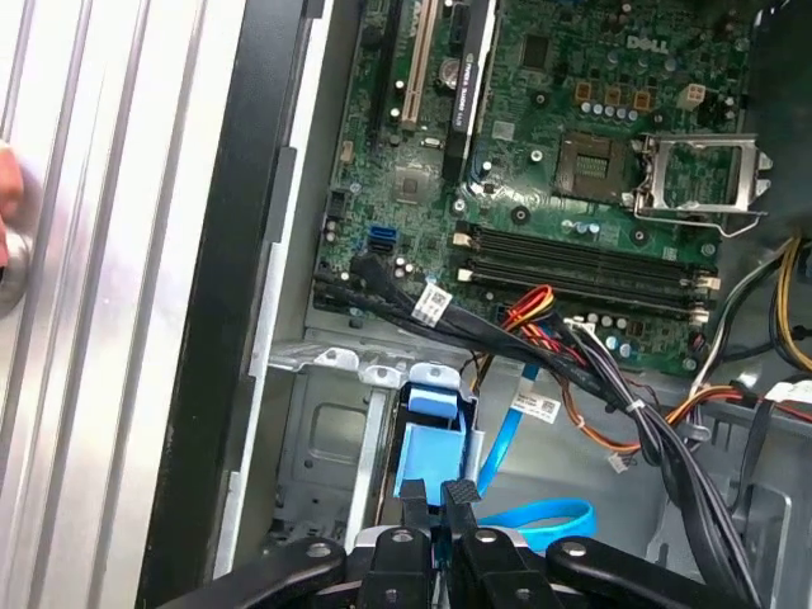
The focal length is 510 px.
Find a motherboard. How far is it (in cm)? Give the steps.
Position in the image: (495, 176)
Opposite edges: (343, 123), (735, 200)
Span in pixels = √((735 - 343)² + (200 - 123)²) = 399 px
Real span ≈ 24.3 cm
Distance from the camera = focal length · real span / span in pixels = 510 · 24.3 / 399 = 31.1 cm
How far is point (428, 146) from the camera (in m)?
0.318
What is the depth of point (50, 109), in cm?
34.4
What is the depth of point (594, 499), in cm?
32.8
